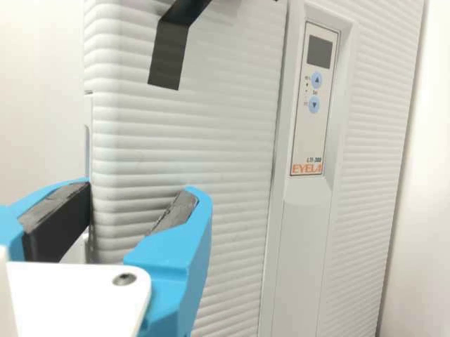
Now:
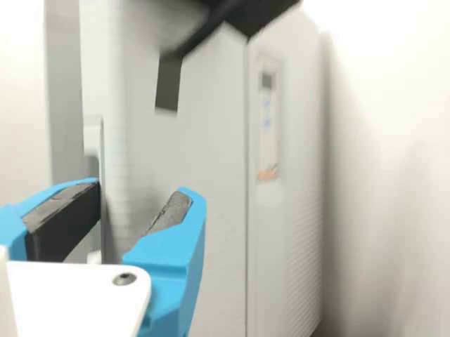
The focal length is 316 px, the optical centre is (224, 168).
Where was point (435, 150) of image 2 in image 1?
out of view
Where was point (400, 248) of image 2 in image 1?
out of view
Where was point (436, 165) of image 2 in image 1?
out of view
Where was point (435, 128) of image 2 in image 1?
out of view
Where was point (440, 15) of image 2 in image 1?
out of view
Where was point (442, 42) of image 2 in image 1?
out of view
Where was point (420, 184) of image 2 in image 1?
out of view
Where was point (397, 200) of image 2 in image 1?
out of view
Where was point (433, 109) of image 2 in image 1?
out of view
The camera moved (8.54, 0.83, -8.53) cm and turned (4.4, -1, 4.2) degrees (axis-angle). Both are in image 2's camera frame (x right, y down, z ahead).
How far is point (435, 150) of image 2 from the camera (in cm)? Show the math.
Same point in image 1: out of view, so can't triangulate
Depth ≈ 37.2 cm
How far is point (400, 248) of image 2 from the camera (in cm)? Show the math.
Same point in image 1: out of view, so can't triangulate
Depth ≈ 39.7 cm
